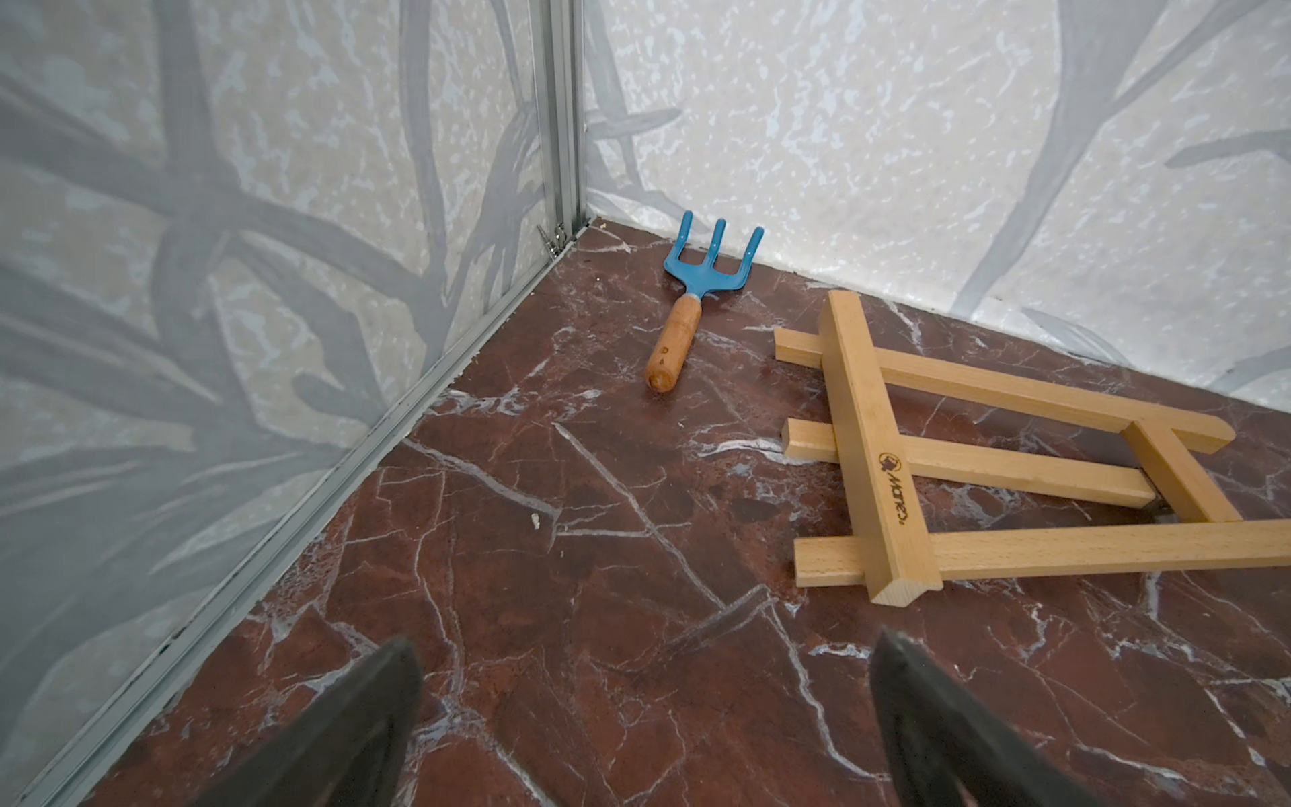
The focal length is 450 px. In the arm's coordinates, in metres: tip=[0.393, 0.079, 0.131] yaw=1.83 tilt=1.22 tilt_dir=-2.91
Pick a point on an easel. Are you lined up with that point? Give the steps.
Easel: pixel (889, 556)
Going straight down, the gripper lands at: (621, 751)
Error right in the picture ≈ 0.113 m
Error up in the picture ≈ 0.059 m
Picture right, in the arm's axes = (cos(yaw), sin(yaw)) = (cos(1.83), sin(1.83)) = (-0.256, 0.967)
Picture up, in the arm's axes = (-sin(yaw), cos(yaw)) = (-0.967, -0.256)
Move = error right × picture right + error up × picture up = 0.113 × (-0.256, 0.967) + 0.059 × (-0.967, -0.256) = (-0.086, 0.094) m
Goal = tip + move = (0.393, 0.079) + (-0.086, 0.094) = (0.307, 0.173) m
Distance to move = √((-0.086)² + 0.094²) = 0.127 m
Lined up (within 0.02 m)? 0.127 ≥ 0.02, so no
